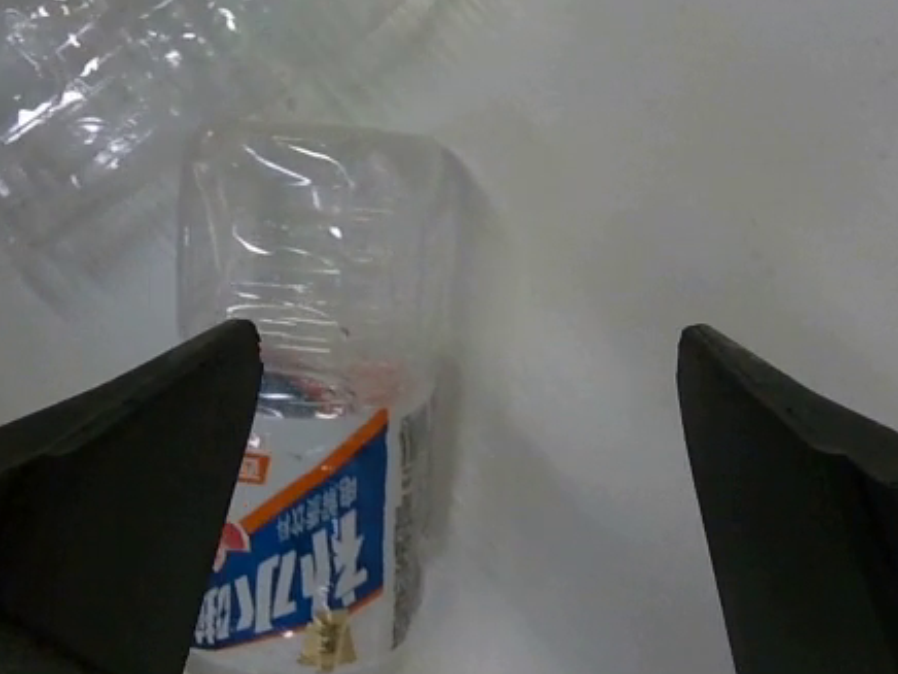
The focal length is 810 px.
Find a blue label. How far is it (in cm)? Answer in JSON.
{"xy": [301, 557], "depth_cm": 20.0}
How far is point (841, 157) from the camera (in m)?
0.239
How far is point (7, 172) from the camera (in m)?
0.256
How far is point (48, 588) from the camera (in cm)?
8.3
